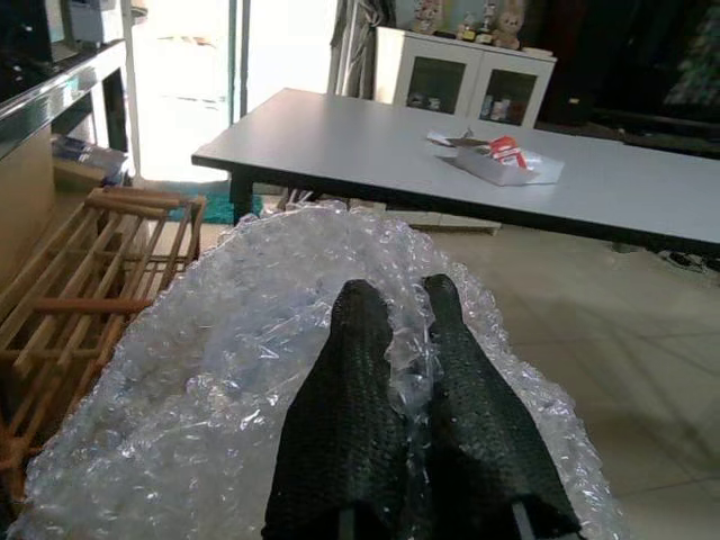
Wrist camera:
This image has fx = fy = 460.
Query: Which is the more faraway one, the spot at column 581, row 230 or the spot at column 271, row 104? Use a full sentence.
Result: Of the spot at column 581, row 230 and the spot at column 271, row 104, the one sitting further away is the spot at column 271, row 104.
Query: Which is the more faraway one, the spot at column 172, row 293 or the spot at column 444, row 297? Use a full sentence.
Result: Of the spot at column 172, row 293 and the spot at column 444, row 297, the one sitting further away is the spot at column 172, row 293.
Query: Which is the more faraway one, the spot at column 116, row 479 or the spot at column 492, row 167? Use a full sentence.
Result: Of the spot at column 116, row 479 and the spot at column 492, row 167, the one sitting further away is the spot at column 492, row 167.
